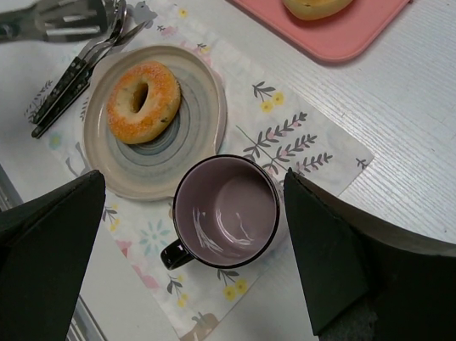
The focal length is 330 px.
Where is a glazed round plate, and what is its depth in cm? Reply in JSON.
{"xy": [146, 171], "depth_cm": 38.6}
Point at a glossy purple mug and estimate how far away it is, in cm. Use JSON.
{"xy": [228, 207], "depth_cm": 34.0}
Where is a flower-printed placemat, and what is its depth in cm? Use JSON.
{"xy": [274, 129], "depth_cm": 34.6}
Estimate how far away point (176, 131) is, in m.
0.381
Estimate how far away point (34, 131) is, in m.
0.475
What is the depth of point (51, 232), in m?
0.094
